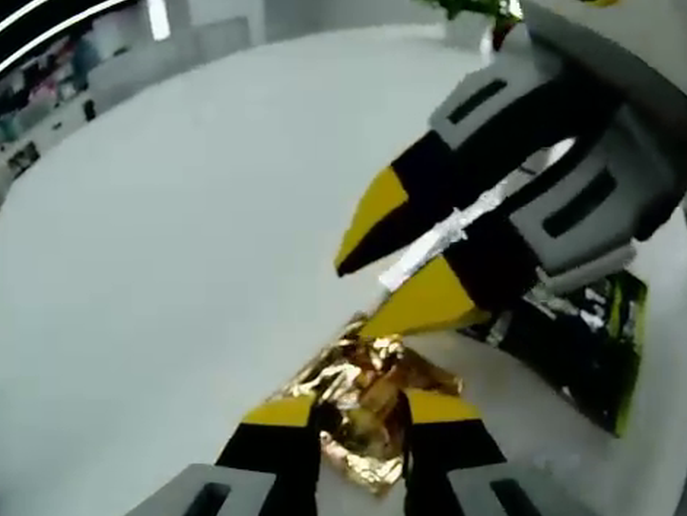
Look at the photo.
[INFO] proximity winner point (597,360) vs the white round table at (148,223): Point (597,360)
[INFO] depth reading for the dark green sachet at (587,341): 12.3 cm
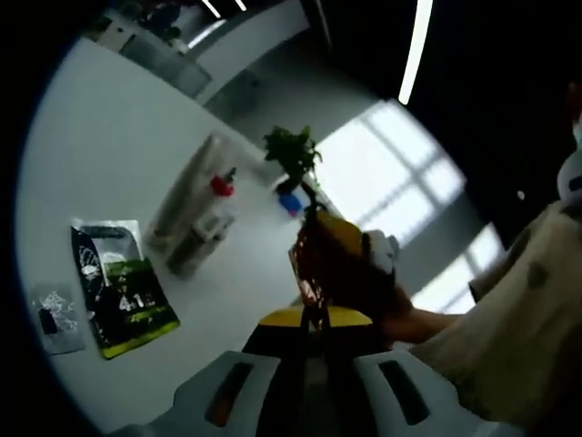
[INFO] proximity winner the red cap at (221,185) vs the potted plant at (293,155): The red cap
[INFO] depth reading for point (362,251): 14.9 cm
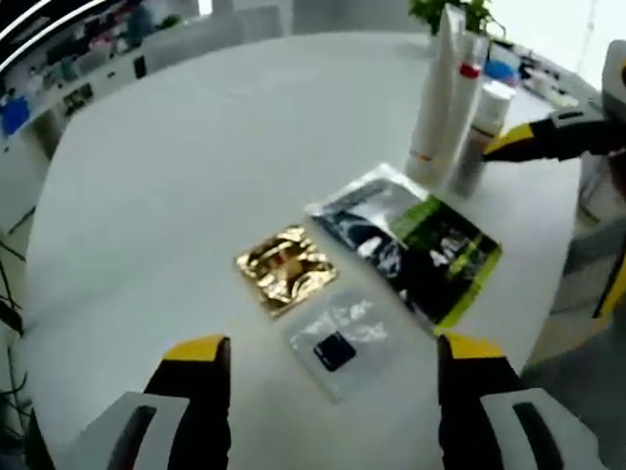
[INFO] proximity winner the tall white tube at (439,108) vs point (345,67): The tall white tube at (439,108)
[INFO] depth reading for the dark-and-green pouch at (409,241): 21.2 cm
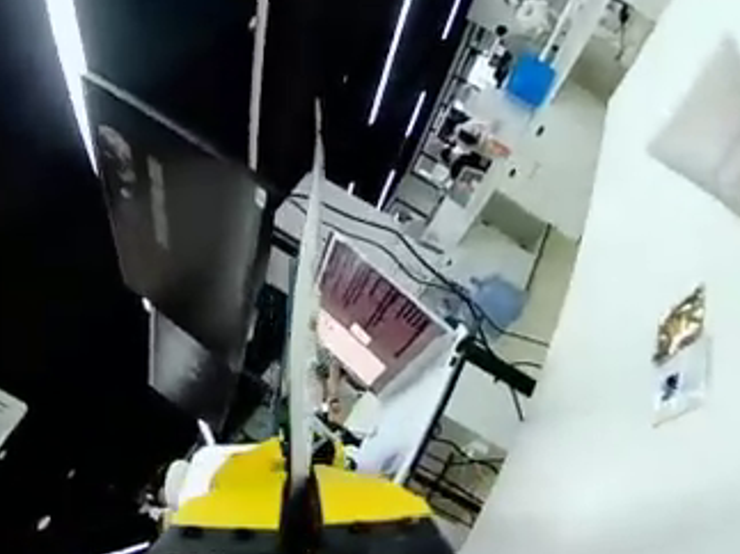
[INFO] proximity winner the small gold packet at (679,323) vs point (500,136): The small gold packet at (679,323)
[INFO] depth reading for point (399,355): 77.6 cm
